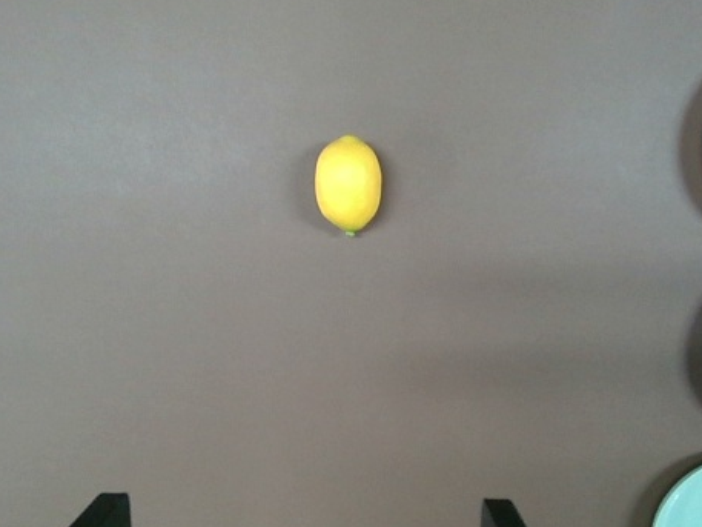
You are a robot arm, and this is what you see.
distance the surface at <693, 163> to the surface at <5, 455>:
30.9 inches
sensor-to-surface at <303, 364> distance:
24.5 inches
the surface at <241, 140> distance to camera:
23.5 inches
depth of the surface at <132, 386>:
24.5 inches
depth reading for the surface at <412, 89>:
23.4 inches
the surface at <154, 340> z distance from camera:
24.3 inches
